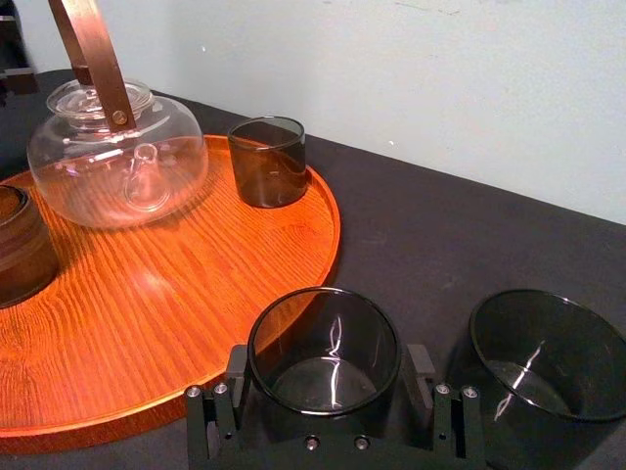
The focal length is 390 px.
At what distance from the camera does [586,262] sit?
28.4 centimetres

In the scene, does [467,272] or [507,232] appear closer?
[467,272]

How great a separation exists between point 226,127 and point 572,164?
15.52 inches

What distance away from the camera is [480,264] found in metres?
0.28

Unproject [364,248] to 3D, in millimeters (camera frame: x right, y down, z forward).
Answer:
(38, 6, 302)

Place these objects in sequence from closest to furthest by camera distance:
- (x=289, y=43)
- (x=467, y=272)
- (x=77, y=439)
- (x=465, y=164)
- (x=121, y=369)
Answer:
1. (x=77, y=439)
2. (x=121, y=369)
3. (x=467, y=272)
4. (x=465, y=164)
5. (x=289, y=43)

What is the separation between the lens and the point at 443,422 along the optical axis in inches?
5.53

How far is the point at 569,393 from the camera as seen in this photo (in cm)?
18.9

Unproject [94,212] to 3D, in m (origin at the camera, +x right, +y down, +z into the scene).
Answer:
(-0.173, -0.022, 0.301)

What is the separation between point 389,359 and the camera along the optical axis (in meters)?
0.18

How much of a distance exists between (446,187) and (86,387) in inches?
12.86

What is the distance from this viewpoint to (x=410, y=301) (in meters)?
0.26

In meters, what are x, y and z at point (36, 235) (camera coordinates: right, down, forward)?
(-0.188, -0.004, 0.258)

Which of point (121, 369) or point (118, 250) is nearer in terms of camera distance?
point (121, 369)

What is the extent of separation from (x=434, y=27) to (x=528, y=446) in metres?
0.33

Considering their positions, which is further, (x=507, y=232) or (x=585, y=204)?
(x=585, y=204)

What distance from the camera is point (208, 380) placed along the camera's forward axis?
191mm

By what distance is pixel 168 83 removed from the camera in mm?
619

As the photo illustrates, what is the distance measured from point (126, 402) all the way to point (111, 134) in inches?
7.56

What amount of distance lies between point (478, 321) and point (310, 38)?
364 millimetres

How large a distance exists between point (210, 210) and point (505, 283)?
24.7 cm

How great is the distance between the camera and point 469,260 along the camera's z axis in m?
0.29

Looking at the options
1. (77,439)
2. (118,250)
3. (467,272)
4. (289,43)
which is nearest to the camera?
(77,439)
